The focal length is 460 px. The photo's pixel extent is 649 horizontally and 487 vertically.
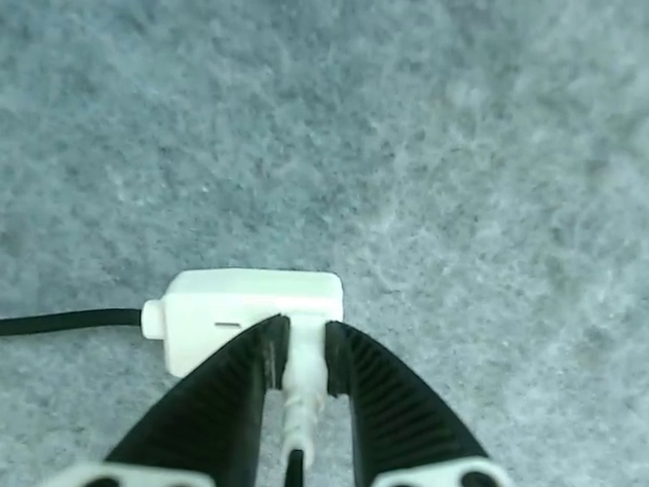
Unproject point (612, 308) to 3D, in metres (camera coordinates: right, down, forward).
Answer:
(0.063, 0.014, 0.101)

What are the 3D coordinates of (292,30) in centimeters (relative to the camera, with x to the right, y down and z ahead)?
(-0.5, -3.5, 7.6)

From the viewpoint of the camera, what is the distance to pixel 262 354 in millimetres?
102

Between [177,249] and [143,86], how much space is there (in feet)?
0.109

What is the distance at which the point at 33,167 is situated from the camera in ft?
0.299

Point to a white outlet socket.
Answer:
(252, 304)

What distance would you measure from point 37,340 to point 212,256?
54 millimetres

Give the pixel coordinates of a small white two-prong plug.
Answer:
(303, 373)

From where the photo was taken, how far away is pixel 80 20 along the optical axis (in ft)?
0.252

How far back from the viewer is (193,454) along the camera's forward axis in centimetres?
8.0

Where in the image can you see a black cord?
(63, 322)

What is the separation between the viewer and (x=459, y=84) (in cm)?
7.9

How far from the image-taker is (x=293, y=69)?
0.259ft

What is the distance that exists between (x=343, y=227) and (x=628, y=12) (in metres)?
0.060

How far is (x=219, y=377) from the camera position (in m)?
0.095

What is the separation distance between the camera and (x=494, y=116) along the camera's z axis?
0.266ft

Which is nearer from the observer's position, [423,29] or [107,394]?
[423,29]

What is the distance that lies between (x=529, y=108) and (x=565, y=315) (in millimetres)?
49

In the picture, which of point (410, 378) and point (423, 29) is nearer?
point (423, 29)
